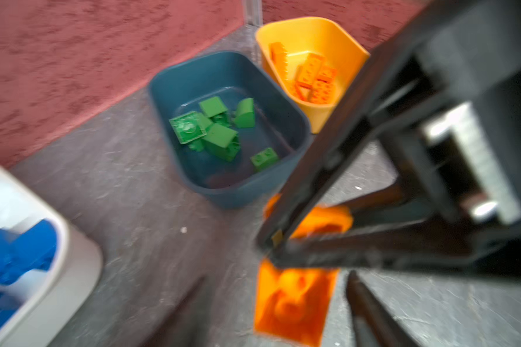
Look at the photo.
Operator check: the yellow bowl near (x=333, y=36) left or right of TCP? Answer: I'm going with right.
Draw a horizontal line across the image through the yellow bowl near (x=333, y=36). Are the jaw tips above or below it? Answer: The jaw tips appear below the yellow bowl near (x=333, y=36) in the image.
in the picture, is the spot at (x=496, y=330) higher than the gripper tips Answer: No.
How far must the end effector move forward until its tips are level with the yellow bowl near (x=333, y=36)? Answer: About 40.2cm along the axis.
